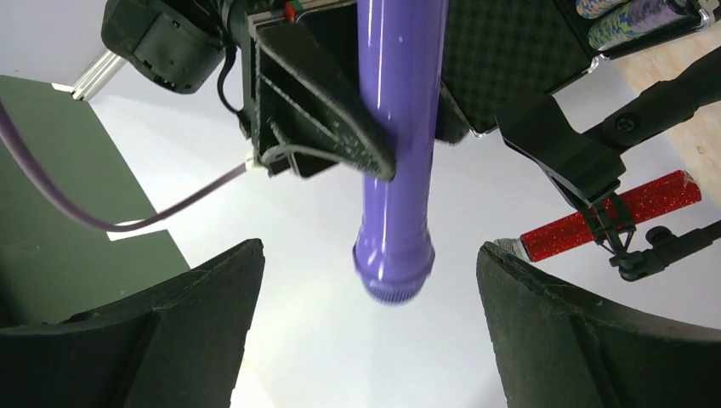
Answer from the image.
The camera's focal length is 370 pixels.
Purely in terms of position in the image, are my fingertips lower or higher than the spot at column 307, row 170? lower
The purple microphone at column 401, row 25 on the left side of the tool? no
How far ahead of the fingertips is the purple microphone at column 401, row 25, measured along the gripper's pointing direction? 0.046 meters
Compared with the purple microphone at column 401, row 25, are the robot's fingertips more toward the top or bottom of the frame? bottom
